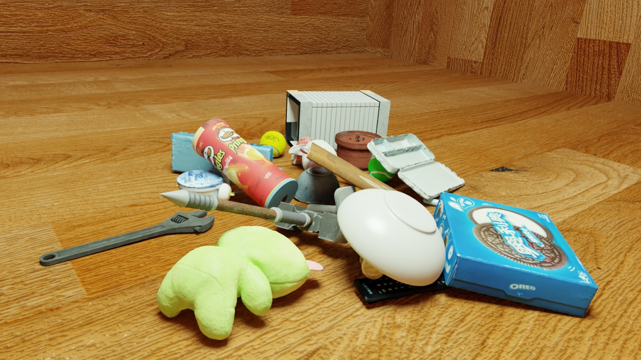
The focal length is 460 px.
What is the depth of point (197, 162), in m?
0.987
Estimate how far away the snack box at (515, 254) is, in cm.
73.8
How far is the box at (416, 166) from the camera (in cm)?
103.5
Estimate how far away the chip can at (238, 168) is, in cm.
88.9
